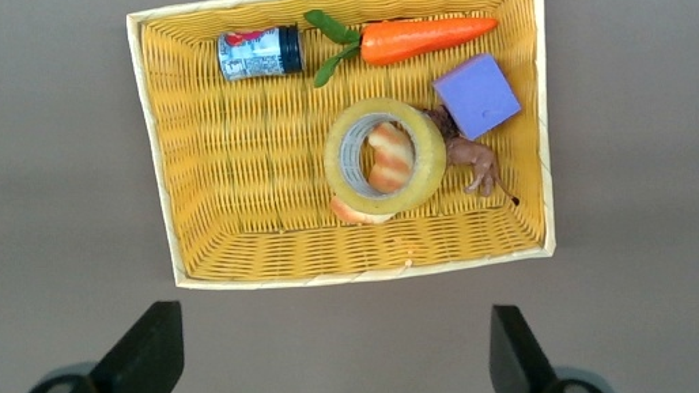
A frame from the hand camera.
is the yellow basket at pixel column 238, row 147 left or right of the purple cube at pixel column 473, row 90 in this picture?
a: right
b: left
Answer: b
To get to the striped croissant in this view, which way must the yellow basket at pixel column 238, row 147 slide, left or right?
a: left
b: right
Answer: b
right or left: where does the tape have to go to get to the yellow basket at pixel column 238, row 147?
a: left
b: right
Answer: a
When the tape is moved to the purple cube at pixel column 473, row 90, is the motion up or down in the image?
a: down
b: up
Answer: b
